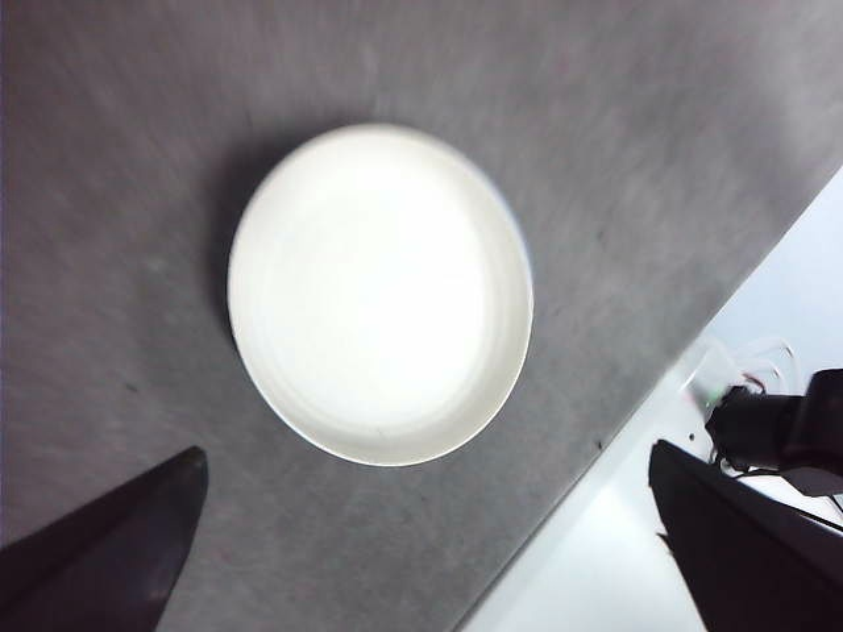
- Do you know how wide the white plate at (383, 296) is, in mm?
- I'd say 202 millimetres.
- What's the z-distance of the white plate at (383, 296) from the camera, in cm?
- The white plate at (383, 296) sits about 38.8 centimetres away.
